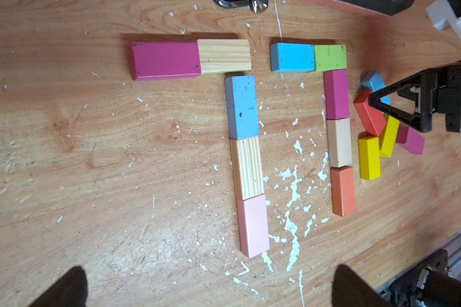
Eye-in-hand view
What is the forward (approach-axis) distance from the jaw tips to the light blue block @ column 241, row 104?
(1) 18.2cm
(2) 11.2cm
(1)
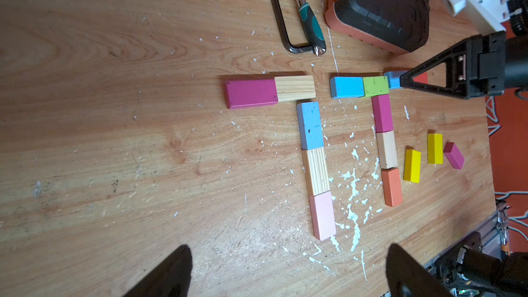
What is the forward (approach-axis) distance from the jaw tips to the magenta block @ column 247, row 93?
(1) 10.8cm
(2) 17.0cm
(2)
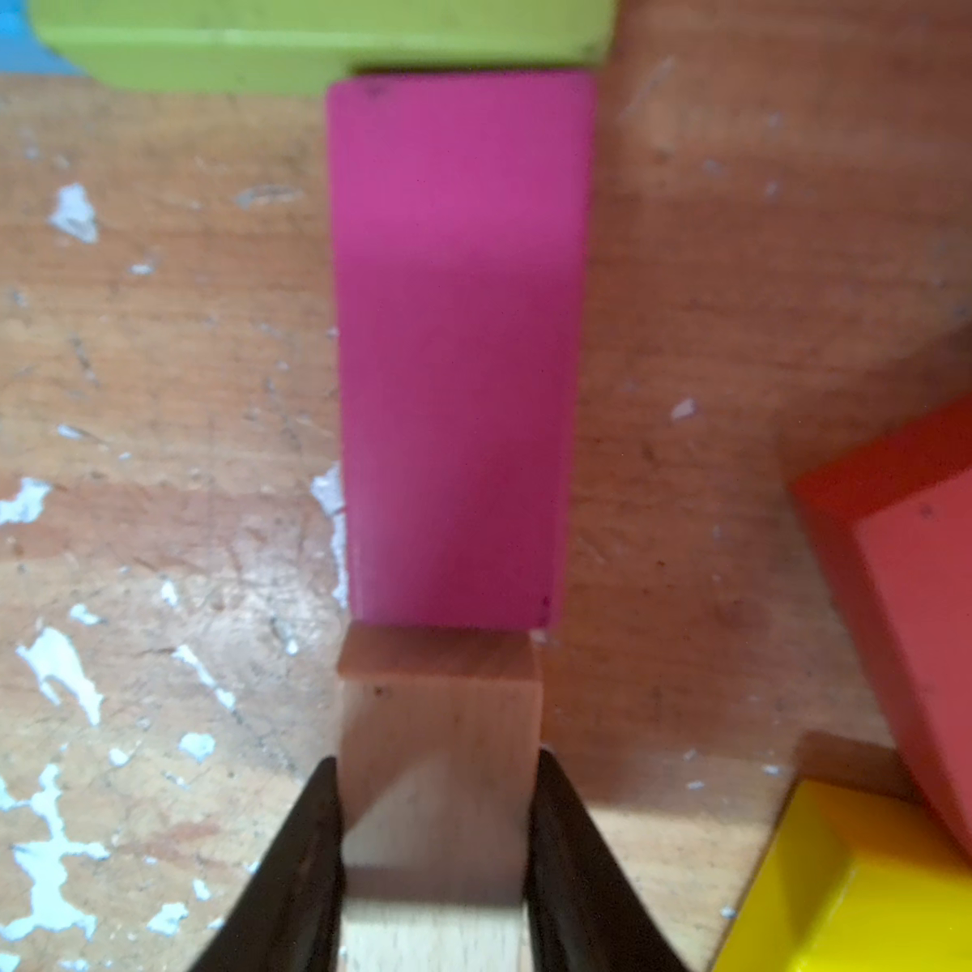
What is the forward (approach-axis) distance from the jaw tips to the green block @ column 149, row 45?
0.9cm.
